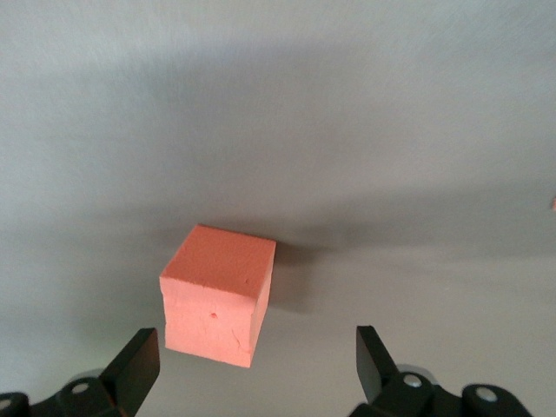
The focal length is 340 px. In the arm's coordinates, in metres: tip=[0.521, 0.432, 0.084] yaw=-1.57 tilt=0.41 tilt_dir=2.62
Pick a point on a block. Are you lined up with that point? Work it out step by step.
Block: at (218, 296)
Spot straight below the gripper: (287, 245)
Gap right in the image ~ -0.027 m
Gap up in the image ~ 0.003 m
Image right, in the arm's axes = (cos(yaw), sin(yaw)) = (cos(-1.57), sin(-1.57)) = (0.001, -1.000)
Image up, in the arm's axes = (-sin(yaw), cos(yaw)) = (1.000, 0.001)
Move = gap right * image right + gap up * image up = -0.027 * (0.001, -1.000) + 0.003 * (1.000, 0.001) = (0.003, 0.027) m
Goal = tip + move = (0.521, 0.432) + (0.003, 0.027) = (0.524, 0.459) m
Length of the move = sqrt(0.003**2 + 0.027**2) = 0.027 m
Lined up (within 0.02 m)? 0.027 >= 0.02, so no
